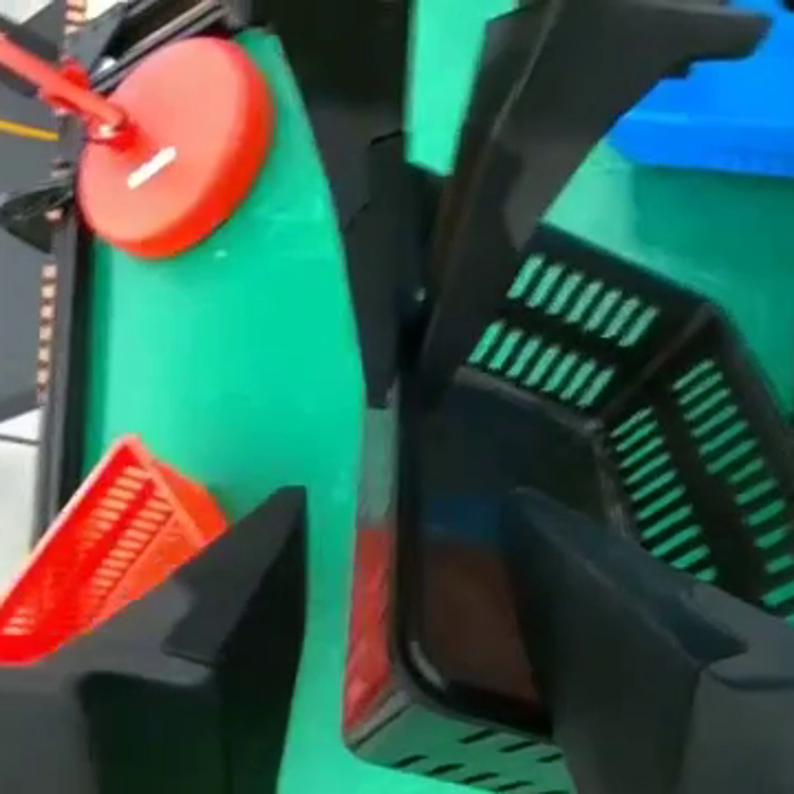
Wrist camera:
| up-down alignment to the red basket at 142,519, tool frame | 0.132 m down |
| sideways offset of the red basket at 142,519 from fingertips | 0.119 m to the left |
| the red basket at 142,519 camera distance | 0.380 m |
